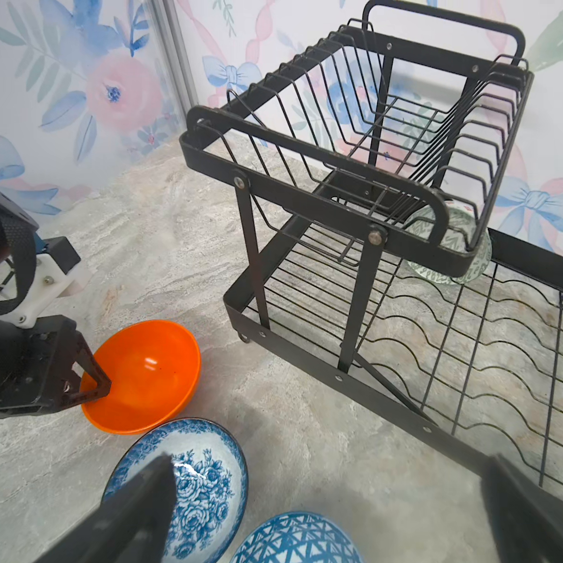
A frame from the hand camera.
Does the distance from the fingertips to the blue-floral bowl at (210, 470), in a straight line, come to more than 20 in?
no
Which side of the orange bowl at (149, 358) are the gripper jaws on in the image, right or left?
right
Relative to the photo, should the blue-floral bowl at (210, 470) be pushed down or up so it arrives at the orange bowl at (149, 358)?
up
